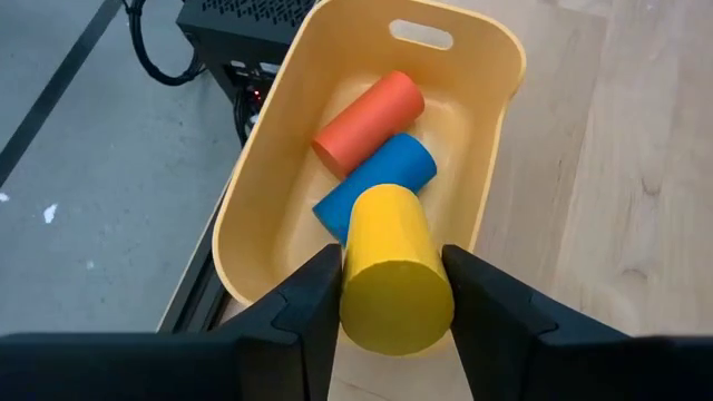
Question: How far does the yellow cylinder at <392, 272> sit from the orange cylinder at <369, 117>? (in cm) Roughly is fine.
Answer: 11

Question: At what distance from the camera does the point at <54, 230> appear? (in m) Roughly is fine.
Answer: 1.03

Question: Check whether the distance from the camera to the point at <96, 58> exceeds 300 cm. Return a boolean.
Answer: False

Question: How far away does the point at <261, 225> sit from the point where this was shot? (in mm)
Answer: 164

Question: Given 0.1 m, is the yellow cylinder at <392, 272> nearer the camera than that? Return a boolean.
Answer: True

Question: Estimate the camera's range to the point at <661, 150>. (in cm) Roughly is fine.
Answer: 20

